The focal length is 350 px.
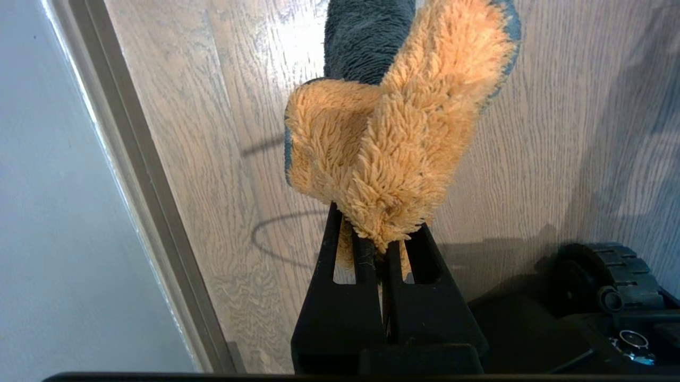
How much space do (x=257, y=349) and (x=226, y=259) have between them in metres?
0.22

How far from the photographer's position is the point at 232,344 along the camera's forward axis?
671 millimetres

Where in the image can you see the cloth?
(393, 137)

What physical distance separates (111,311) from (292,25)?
0.42 metres

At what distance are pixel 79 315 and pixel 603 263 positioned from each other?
2.114ft

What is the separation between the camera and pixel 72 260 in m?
0.38

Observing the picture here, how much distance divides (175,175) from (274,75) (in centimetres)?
21.4

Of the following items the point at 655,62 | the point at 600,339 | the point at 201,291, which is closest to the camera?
the point at 600,339

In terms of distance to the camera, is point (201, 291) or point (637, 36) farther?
point (201, 291)

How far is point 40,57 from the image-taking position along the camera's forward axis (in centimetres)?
35.2

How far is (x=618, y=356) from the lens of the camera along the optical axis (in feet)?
1.12

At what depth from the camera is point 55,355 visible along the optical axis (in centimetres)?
36.0

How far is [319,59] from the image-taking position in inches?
17.81

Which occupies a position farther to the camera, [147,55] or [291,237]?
[291,237]

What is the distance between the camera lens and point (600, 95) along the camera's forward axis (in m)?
0.46

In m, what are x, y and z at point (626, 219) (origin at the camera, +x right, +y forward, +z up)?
(0.446, 0.540, -0.038)

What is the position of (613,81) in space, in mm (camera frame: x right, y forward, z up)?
(359, 455, 150)

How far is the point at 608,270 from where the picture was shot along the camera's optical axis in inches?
17.59
